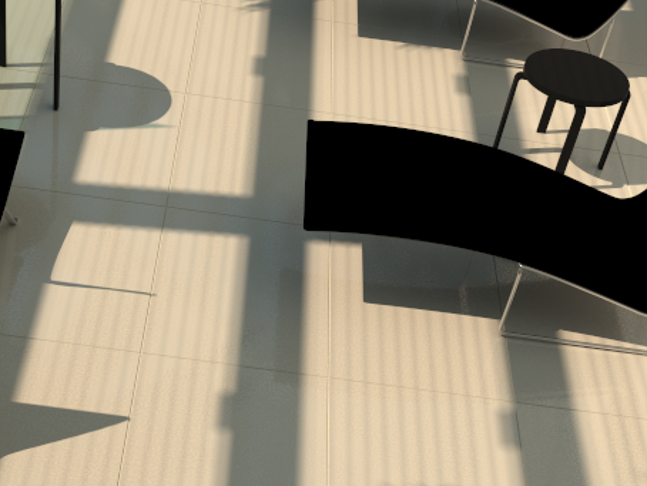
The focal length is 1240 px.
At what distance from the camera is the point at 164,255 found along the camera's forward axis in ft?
19.5

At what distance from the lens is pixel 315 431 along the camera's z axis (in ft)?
16.8

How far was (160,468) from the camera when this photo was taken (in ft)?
15.7

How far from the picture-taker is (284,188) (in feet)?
21.6

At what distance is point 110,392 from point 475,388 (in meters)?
1.60

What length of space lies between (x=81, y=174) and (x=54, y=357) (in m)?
1.42

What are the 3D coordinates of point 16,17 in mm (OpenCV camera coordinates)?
(-1815, -1304, 7620)

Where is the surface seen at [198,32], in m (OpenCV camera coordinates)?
(-0.76, -1.23, 7.84)

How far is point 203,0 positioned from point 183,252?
2672mm

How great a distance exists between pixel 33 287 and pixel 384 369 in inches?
63.6

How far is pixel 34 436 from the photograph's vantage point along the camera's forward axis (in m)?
4.82

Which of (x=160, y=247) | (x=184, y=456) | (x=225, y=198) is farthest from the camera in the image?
(x=225, y=198)

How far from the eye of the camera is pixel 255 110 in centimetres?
719

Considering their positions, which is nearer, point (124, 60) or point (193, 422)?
point (193, 422)

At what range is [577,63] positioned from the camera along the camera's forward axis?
278 inches

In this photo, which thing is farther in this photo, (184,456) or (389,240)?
(389,240)

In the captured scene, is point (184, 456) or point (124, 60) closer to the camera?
point (184, 456)

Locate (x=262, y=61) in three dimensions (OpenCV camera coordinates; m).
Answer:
(-0.37, -1.03, 7.66)

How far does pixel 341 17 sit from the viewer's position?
829 centimetres

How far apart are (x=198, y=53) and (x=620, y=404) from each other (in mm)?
3390

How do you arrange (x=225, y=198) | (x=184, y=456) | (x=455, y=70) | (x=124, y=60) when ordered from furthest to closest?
(x=455, y=70)
(x=124, y=60)
(x=225, y=198)
(x=184, y=456)

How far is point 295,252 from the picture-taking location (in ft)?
20.2

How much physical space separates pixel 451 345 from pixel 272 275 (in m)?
0.90
